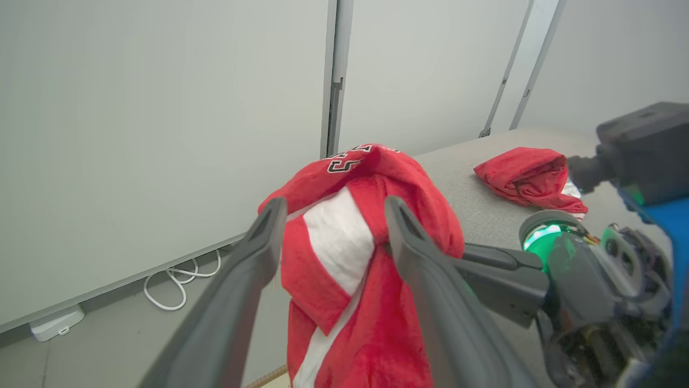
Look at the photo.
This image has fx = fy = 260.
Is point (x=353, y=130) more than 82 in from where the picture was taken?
no

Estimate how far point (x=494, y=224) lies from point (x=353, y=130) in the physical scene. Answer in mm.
549 mm

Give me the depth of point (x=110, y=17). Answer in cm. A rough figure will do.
40 cm

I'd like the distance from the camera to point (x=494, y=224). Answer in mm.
442 mm

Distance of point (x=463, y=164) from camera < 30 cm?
no

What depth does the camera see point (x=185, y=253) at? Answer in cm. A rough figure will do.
68 cm

